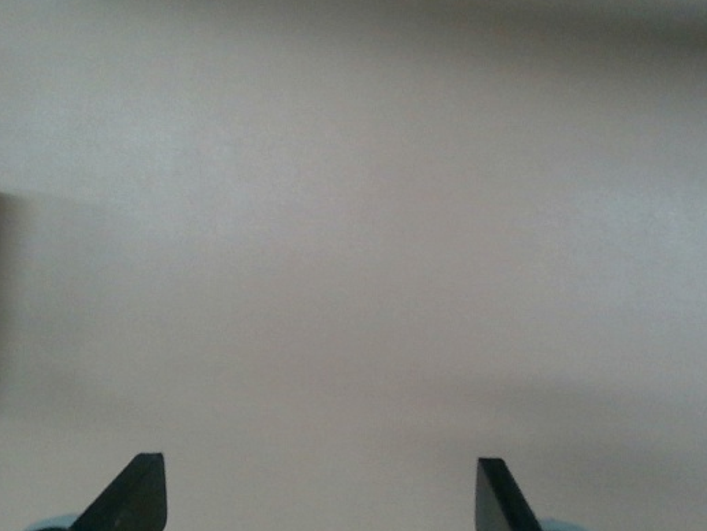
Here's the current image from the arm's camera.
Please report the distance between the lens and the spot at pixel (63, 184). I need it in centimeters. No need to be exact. 58 cm
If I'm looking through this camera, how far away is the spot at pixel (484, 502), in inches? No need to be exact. 5 in
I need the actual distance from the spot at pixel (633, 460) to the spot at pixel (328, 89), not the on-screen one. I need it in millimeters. 511 mm
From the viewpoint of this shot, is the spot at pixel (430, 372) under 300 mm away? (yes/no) no
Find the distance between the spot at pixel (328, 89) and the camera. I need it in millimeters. 562 mm
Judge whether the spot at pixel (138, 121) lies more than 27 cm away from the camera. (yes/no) yes
